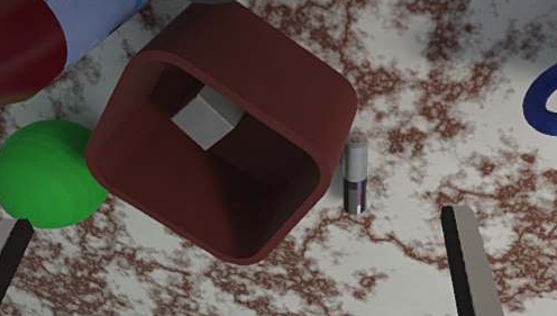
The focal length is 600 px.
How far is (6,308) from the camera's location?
56.9 centimetres

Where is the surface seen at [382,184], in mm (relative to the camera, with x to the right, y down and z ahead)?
(63, 16, 358)

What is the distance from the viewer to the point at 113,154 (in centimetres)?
33.7

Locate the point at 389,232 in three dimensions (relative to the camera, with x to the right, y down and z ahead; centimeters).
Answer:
(7.1, 4.7, 38.0)

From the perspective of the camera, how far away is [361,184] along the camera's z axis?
0.347 meters

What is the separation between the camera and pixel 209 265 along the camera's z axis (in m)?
0.452

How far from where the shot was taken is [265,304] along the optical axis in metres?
0.460

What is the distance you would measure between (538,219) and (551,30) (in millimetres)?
121

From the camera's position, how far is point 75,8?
0.829 feet

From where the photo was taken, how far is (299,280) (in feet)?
1.421

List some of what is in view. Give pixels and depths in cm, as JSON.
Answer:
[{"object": "bottle", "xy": [6, 30], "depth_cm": 22.6}, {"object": "battery", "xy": [355, 173], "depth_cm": 34.1}, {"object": "ball", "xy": [46, 174], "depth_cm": 35.4}, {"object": "cube", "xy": [207, 116], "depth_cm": 32.8}, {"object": "bin", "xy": [252, 161], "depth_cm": 37.4}]

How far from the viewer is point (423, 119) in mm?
322
